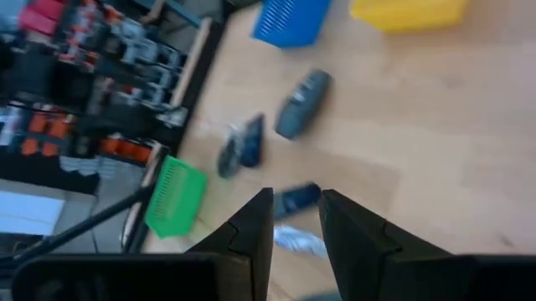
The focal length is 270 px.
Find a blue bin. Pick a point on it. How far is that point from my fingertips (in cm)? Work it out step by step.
Where the fingertips would meet: at (296, 198), depth ≈ 10.9 cm
Blue bin: at (296, 33), depth ≈ 42.2 cm
Ahead = object depth − fingertip depth = 42.2 − 10.9 = 31.3 cm
Right of the fingertips ≈ 3.2 cm
Down from the fingertips ≈ -20.5 cm
Distance = √(ahead² + right² + down²) = √(31.3² + 3.2² + (-20.5)²) = 37.6 cm
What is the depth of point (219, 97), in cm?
63.0
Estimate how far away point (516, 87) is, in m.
0.234
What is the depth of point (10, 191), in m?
3.649
